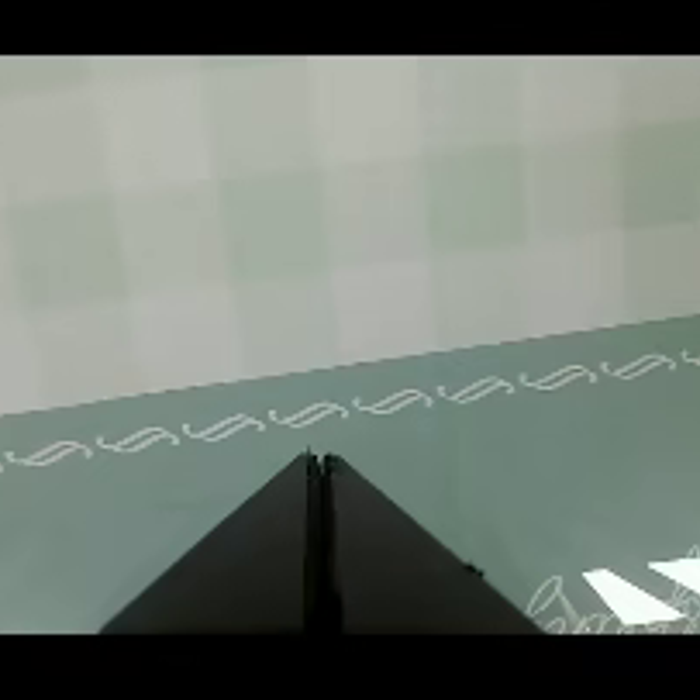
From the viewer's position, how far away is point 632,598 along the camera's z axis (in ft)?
1.220

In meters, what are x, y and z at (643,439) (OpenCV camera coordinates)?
(0.125, 0.038, 0.355)

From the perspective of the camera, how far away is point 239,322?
32.5 cm

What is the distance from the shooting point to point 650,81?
1.046ft

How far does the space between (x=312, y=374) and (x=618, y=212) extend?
13.8 centimetres

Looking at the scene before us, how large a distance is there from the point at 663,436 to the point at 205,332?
19.8 centimetres

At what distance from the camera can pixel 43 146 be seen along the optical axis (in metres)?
0.301

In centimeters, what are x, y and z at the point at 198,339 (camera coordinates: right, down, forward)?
(-6.0, -0.4, 32.5)

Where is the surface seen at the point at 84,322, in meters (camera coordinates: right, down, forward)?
(-0.103, -0.011, 0.319)

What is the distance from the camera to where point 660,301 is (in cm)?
34.1

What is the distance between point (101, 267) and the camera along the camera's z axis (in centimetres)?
31.3

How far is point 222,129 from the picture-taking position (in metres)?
0.307

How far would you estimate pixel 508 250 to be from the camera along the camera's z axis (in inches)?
12.98

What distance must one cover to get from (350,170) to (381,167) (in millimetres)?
12

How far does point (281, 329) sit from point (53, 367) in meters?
0.090

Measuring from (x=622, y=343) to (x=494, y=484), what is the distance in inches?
3.12

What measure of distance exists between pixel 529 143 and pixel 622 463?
0.142 meters

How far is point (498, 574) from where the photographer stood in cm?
36.2
